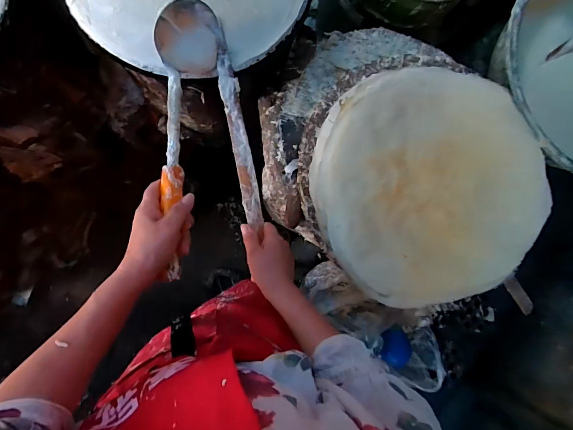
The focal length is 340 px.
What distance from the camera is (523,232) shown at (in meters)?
0.535

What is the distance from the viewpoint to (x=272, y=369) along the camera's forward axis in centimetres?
37.3

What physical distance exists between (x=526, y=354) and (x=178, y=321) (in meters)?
1.280

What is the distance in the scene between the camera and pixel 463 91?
55.7cm

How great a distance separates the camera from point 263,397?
0.967 feet

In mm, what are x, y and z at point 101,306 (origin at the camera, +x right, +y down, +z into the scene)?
(-188, 93, 345)

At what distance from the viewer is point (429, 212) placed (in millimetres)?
551

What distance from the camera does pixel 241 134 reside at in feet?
1.705

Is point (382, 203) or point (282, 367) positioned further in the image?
point (382, 203)

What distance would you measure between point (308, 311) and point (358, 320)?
0.245 meters

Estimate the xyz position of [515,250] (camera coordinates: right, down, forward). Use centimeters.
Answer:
(36.3, 5.6, 54.0)

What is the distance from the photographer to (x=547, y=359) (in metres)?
1.155

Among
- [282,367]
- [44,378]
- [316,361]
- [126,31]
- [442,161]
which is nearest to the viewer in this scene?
[44,378]

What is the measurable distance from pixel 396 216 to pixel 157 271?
363 millimetres

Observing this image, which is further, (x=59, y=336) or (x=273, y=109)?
(x=273, y=109)

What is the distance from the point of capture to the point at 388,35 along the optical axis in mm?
682

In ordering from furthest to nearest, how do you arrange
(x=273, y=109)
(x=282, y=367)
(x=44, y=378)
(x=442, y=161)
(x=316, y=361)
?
(x=273, y=109)
(x=442, y=161)
(x=316, y=361)
(x=282, y=367)
(x=44, y=378)

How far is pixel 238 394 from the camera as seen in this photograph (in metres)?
0.273

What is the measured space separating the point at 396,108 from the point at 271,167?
23.7cm

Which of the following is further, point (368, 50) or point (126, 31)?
point (368, 50)

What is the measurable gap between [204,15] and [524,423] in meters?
1.722

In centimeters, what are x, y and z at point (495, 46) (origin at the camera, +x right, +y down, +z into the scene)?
(47.2, -38.0, 76.8)

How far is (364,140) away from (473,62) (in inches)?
20.37
